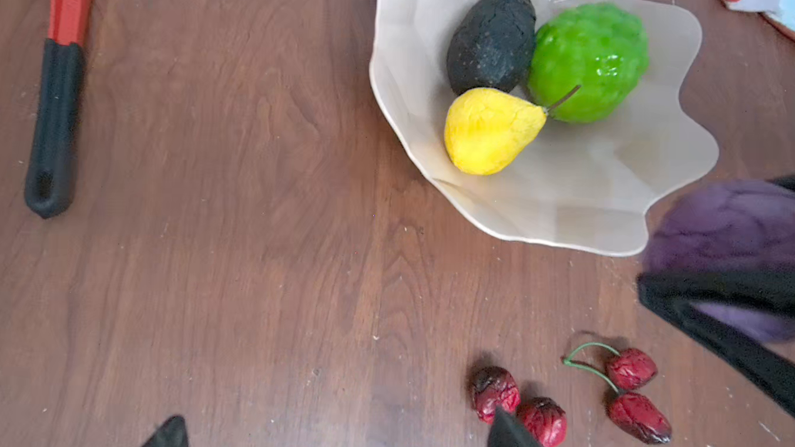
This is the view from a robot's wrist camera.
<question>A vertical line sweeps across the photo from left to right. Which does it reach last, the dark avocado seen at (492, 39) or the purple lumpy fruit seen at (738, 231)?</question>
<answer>the purple lumpy fruit</answer>
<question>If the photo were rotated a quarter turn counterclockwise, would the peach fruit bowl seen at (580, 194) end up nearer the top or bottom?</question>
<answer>top</answer>
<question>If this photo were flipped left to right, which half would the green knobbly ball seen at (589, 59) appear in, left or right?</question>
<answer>left</answer>
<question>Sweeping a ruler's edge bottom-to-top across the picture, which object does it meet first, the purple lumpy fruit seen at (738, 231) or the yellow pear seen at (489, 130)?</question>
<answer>the purple lumpy fruit</answer>
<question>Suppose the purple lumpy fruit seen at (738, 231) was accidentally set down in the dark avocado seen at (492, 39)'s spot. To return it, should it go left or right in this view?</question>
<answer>right</answer>
